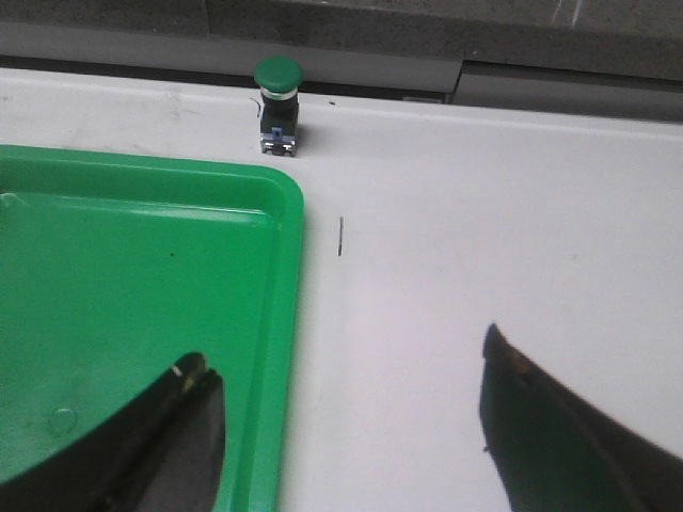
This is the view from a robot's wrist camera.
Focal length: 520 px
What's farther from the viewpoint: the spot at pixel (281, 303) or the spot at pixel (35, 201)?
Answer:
That would be the spot at pixel (35, 201).
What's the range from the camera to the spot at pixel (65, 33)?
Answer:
0.467 metres.
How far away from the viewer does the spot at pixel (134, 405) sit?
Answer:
Looks like 0.088 metres.
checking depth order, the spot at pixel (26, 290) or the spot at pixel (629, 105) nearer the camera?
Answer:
The spot at pixel (26, 290) is closer to the camera.
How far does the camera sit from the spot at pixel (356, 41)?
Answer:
About 0.454 metres from the camera.
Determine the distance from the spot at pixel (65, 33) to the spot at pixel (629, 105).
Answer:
Looks like 0.527 metres.
